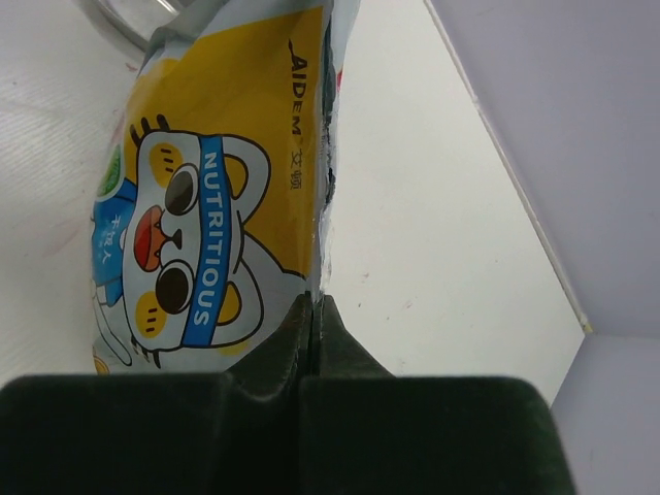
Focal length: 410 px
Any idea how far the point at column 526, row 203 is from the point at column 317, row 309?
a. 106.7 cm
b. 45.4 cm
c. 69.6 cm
c

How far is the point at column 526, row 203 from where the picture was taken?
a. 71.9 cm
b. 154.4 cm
a

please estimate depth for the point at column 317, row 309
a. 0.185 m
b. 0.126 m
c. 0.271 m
b

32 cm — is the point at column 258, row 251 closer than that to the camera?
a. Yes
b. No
a

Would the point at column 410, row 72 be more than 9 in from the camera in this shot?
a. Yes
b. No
a

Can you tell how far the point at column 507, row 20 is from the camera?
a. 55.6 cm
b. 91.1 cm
a

